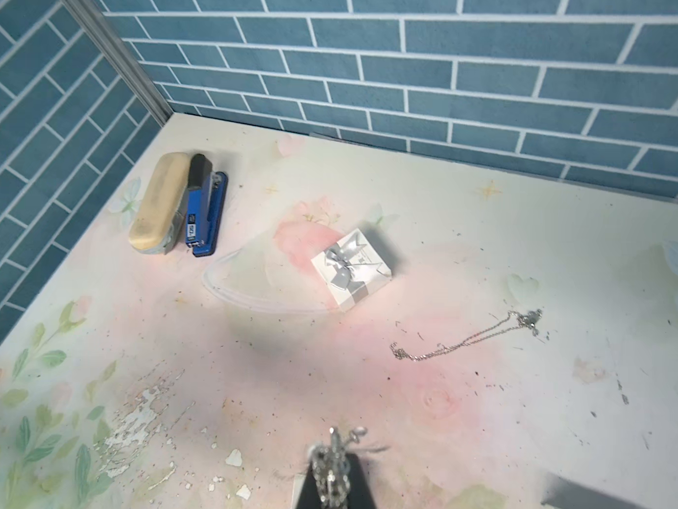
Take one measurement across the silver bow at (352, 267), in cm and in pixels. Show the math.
Real span ≈ 5.1 cm
Endpoints: (341, 246), (360, 282)
Apparent span = √((360 - 341)² + (282 - 246)²) = 41 px
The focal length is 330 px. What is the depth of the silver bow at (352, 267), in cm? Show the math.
Distance = focal length · real span / apparent span = 330 · 5.1 / 41 = 41.0 cm
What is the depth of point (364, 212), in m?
0.493
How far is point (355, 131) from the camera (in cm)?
55.2
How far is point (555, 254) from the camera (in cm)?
40.5
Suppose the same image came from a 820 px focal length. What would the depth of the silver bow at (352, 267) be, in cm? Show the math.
Distance = focal length · real span / apparent span = 820 · 5.1 / 41 = 102.0 cm
